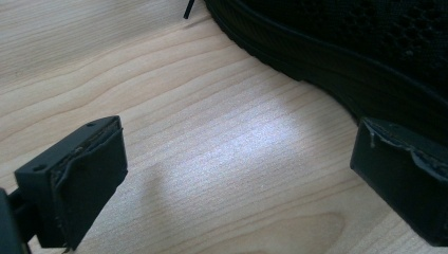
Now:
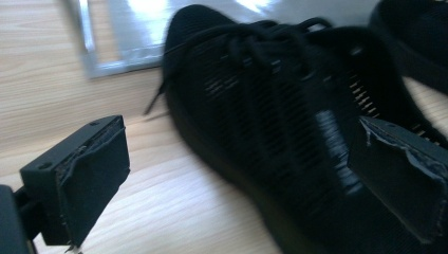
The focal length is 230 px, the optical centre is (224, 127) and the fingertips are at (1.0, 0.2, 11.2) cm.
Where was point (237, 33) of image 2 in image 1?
out of view
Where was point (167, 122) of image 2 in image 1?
[211, 26]
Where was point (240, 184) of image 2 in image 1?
[320, 80]
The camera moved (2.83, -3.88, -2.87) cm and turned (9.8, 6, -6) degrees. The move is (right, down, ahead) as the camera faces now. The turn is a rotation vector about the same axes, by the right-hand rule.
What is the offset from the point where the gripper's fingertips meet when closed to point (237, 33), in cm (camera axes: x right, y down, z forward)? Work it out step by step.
In image 1: out of view, so can't triangulate
Depth ≈ 16.8 cm
Right of the camera = (x − centre x) × depth / focal length = (237 − 224) × 16.8 / 230 = 0.9 cm
Down from the camera = (y − centre y) × depth / focal length = (33 − 127) × 16.8 / 230 = -6.9 cm
From the fingertips = (right, down, depth) − fingertips = (0.9, -6.9, 16.8) − (1.0, 0.2, 11.2) = (-0.1, -7.1, 5.6) cm
Between the fingers? no
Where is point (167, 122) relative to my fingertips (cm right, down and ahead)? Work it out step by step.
In image 1: (211, 26)
Lens distortion: small
With the camera's turn undone = (211, 26) rotated by (-9.8, -6, 6) degrees = (196, 67)
Disparity in y = 67 − 122 = -55 px
Pixels from centre = 67 − 127 = -60 px
Depth = (focal length × move down − pixels from centre × move ahead) / disparity = (230 × (-3.88) − (-60) × (-2.87)) / (-55) = (-892.4 − 172.2) / (-55) = -1064.6 / (-55) = 19.4 cm
Right of the camera = (x − centre x) × depth / focal length = (167 − 224) × 19.4 / 230 = -4.8 cm
Down from the camera = (y − centre y) × depth / focal length = (122 − 127) × 19.4 / 230 = -0.4 cm
From the fingertips = (right, down, depth) − fingertips = (-4.8, -0.4, 19.4) − (1.0, 0.2, 11.2) = (-5.8, -0.6, 8.2) cm
Between the fingers? no
